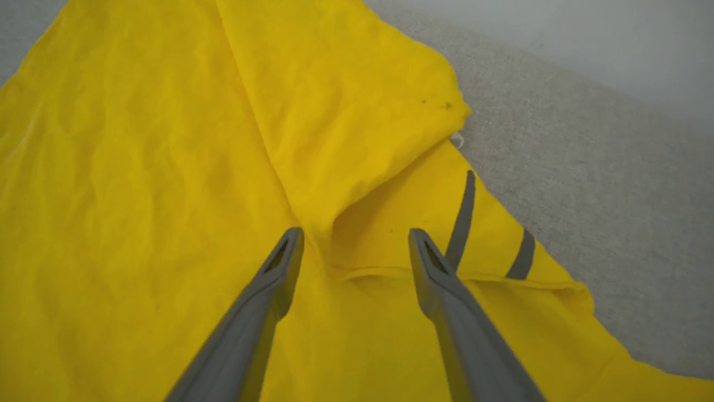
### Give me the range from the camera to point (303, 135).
5.2in

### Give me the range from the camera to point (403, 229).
5.0in

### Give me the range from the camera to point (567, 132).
6.5in

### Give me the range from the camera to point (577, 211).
5.7in

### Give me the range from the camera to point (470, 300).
2.9in

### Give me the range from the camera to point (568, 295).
4.7in

